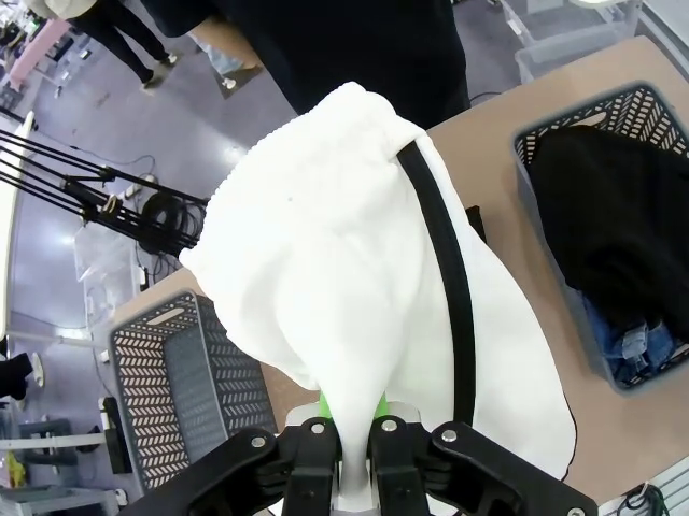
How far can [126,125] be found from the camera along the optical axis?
95.82 inches

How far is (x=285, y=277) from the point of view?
119 millimetres

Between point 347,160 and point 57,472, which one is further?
point 57,472

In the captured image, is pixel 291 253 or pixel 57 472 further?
pixel 57 472

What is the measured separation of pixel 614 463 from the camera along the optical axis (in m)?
0.359

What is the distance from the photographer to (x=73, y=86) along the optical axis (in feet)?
10.436

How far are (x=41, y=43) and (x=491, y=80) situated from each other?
412.2cm

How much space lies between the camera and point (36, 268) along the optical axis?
2.594 metres

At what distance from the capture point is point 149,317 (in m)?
0.559

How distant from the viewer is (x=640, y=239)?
0.768 feet

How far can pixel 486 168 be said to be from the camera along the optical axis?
0.511 m

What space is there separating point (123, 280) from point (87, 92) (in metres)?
2.293

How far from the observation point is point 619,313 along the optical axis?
263 millimetres

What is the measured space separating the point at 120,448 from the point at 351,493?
2.286 meters

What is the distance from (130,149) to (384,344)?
9.037ft

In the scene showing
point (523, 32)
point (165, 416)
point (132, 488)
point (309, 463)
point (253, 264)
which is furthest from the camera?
point (132, 488)

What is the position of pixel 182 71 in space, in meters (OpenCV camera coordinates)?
(-1.101, -1.300, 2.314)

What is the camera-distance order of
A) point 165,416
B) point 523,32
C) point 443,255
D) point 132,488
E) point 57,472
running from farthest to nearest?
point 57,472 → point 132,488 → point 523,32 → point 165,416 → point 443,255

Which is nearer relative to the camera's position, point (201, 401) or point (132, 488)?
point (201, 401)

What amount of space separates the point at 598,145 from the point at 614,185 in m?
0.072

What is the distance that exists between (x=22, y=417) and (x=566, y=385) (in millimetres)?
3937

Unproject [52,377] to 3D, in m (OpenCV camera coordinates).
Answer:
(-2.176, 0.888, 2.248)

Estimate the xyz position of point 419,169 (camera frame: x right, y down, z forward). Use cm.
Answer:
(2.9, -3.4, 14.1)
